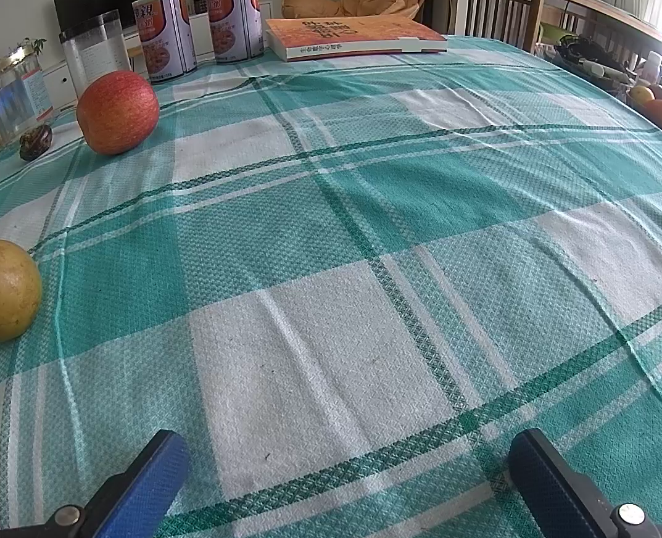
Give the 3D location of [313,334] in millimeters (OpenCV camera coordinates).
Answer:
(-6, 23, 134)

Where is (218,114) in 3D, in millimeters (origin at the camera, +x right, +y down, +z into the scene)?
(-93, -130, 288)

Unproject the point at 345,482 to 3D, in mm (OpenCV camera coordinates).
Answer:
(4, 61, 96)

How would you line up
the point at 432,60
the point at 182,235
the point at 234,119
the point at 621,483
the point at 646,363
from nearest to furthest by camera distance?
the point at 621,483 → the point at 646,363 → the point at 182,235 → the point at 234,119 → the point at 432,60

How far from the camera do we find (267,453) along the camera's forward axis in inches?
4.09

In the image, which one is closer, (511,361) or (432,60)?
(511,361)

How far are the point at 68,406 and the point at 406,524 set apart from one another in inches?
5.05

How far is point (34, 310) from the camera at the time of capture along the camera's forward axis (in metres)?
0.14

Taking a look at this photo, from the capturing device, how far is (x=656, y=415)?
0.322 ft

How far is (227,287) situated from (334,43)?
353 mm

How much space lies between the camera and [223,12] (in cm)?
36.9

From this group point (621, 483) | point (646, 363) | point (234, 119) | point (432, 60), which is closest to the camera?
point (621, 483)

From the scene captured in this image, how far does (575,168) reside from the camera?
220 millimetres

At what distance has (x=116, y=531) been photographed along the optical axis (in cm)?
5.8

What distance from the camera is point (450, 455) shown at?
0.10 metres

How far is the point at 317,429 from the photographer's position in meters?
0.11

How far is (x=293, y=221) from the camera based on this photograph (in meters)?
0.18

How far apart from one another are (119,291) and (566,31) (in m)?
2.23

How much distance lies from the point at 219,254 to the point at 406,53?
0.38 m

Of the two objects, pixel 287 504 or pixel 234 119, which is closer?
pixel 287 504

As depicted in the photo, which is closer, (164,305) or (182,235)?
(164,305)

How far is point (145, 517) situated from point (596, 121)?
43.9 centimetres

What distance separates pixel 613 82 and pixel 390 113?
2.039ft
